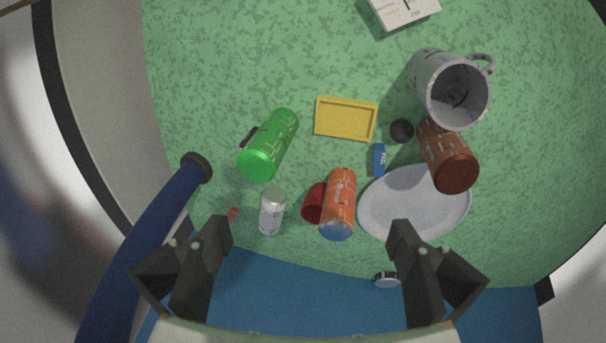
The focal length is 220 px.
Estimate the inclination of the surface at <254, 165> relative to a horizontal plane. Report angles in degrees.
0
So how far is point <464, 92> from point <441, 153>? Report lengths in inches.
4
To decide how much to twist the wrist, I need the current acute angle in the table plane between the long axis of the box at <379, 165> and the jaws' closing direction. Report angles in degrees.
80
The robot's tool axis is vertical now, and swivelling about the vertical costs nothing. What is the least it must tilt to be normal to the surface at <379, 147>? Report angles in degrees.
88
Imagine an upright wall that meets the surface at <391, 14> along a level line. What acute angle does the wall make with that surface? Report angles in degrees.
90
